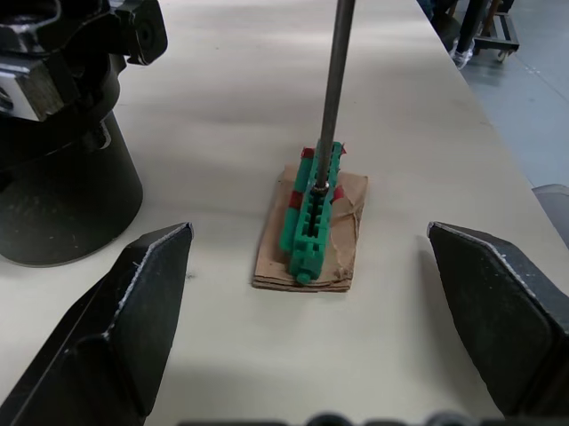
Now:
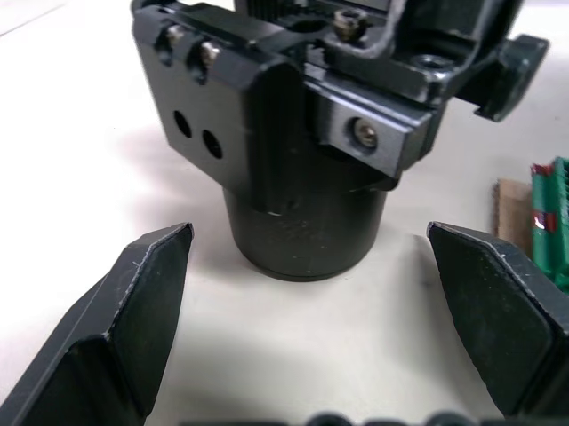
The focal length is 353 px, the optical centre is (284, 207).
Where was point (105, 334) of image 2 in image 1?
on the gripper
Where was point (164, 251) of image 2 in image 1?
on the gripper
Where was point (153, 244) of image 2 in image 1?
on the gripper
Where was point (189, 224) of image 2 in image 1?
on the gripper
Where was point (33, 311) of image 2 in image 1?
out of view
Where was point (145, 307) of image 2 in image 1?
on the gripper
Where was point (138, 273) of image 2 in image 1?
on the gripper
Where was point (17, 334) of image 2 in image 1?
out of view
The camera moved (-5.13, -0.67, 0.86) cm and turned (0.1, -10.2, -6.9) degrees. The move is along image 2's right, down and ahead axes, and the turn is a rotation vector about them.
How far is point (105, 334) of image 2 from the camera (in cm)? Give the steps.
Match in image 1: it moves with the camera, so can't triangulate
Estimated depth ≈ 5.6 cm
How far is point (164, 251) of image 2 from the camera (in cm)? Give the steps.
Match in image 1: it moves with the camera, so can't triangulate
Estimated depth ≈ 7.7 cm
